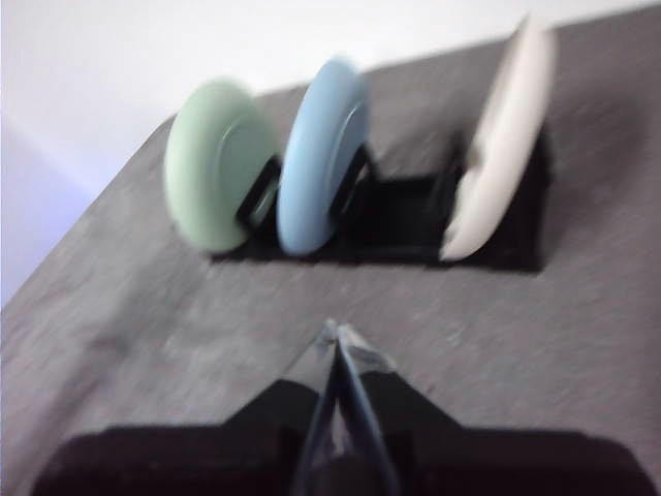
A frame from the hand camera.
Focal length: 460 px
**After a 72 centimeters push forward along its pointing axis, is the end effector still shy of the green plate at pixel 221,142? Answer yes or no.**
no

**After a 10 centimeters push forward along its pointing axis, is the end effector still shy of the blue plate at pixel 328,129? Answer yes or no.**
yes

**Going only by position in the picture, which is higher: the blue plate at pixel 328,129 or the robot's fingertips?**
the blue plate at pixel 328,129

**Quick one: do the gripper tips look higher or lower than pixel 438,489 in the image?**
higher

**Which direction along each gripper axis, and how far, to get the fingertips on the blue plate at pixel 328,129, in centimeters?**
0.7 centimeters left / 2.5 centimeters up / 26.9 centimeters forward

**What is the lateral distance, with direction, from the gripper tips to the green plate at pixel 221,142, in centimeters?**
11.8 centimeters left

